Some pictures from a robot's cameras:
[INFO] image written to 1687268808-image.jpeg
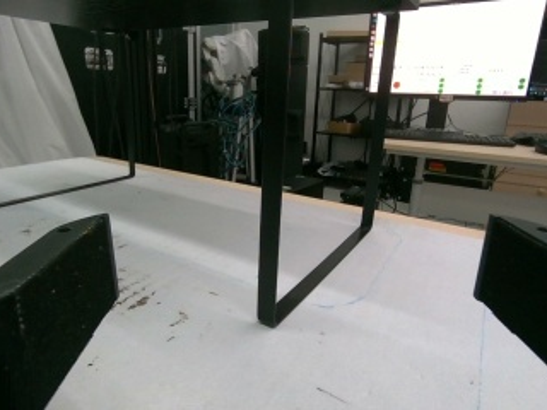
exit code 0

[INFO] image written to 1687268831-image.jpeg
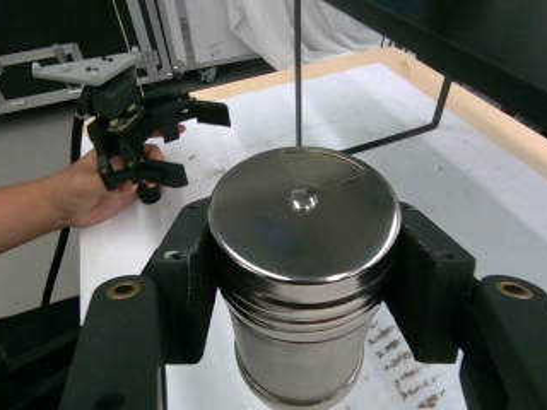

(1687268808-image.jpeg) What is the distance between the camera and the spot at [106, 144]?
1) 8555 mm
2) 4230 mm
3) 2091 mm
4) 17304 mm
3
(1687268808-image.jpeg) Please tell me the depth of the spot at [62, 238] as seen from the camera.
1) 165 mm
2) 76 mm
2
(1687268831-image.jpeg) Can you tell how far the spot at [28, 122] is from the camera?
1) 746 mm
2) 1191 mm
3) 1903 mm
3
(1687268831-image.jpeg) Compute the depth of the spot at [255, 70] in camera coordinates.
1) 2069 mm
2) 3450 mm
1
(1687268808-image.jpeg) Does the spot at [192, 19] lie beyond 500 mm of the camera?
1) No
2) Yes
1
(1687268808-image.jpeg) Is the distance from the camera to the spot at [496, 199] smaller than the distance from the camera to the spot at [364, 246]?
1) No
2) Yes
1
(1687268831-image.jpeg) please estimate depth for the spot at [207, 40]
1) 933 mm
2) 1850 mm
2
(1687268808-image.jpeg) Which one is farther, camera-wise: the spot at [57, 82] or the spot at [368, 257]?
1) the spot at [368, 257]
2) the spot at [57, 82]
2
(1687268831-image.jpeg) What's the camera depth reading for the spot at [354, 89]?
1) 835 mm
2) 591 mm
2
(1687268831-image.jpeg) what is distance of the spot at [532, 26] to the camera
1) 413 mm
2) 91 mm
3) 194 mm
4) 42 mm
3
